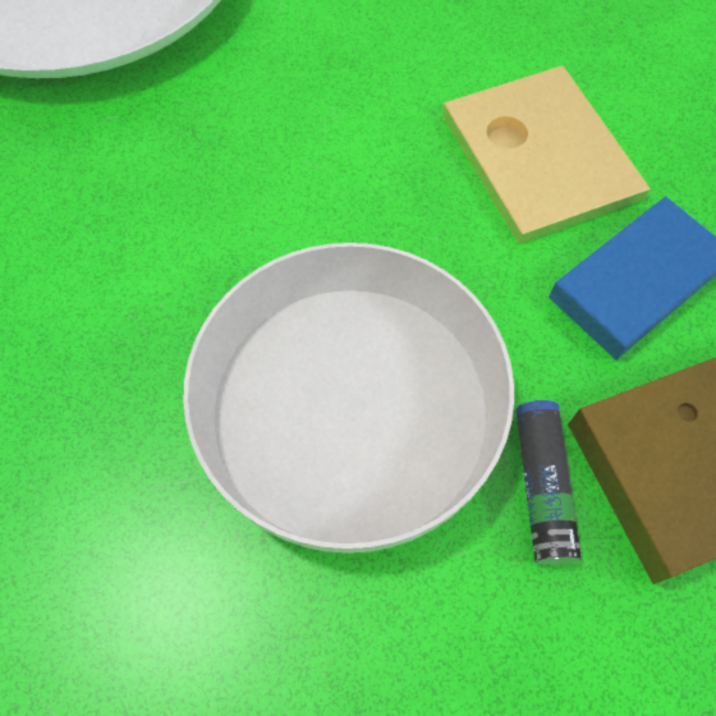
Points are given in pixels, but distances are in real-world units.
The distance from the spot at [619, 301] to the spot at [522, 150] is 9.8 cm.
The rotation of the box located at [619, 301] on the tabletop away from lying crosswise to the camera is 39 deg.
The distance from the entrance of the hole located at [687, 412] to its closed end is 0.3 cm.
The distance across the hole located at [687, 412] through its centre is 0.8 cm.
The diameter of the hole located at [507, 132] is 2.2 cm.
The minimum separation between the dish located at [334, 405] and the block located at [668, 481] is 3.2 cm.
